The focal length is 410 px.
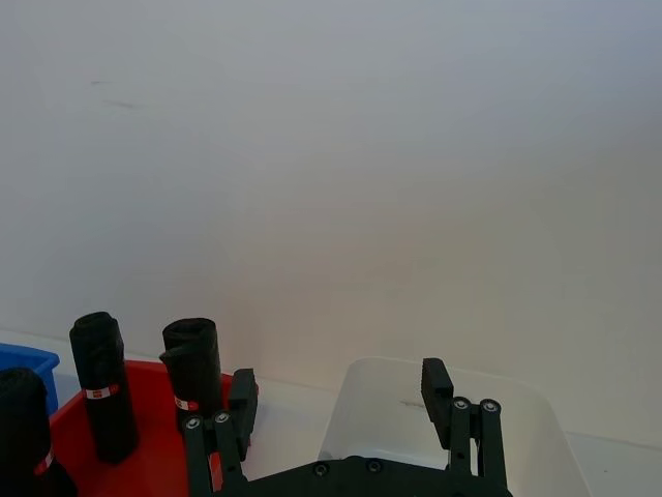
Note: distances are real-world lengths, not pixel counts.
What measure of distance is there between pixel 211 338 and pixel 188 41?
0.311 m

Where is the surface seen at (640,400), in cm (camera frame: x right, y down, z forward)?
(35.3, 17.1, 45.7)

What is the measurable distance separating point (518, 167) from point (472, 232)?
79mm

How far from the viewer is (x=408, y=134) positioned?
16.27 inches

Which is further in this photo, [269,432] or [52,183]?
[52,183]

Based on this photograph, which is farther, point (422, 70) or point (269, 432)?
point (269, 432)

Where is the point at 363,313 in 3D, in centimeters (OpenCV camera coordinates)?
(4.1, 7.8, 49.5)

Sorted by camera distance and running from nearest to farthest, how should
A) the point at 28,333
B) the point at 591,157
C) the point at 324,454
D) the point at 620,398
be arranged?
the point at 324,454 → the point at 591,157 → the point at 620,398 → the point at 28,333

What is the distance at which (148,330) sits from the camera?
573mm

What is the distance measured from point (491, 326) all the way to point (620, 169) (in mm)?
204

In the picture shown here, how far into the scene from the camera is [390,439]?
1.441 ft

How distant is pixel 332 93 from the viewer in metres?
0.417

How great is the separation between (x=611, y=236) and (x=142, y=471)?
530 mm

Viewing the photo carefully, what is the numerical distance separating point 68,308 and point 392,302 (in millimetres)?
467

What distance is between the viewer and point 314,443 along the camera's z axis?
0.458m

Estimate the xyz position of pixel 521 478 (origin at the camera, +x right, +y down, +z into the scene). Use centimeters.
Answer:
(18.7, 22.4, 39.3)

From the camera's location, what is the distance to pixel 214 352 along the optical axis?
1.232ft

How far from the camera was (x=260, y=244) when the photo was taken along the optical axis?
1.614 feet

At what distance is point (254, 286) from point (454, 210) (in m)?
0.256

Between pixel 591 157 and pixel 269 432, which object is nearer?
pixel 591 157

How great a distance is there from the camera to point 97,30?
449 millimetres

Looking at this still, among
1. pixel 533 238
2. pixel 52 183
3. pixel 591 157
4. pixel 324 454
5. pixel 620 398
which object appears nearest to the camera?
pixel 324 454

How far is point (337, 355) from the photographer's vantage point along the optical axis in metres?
0.524
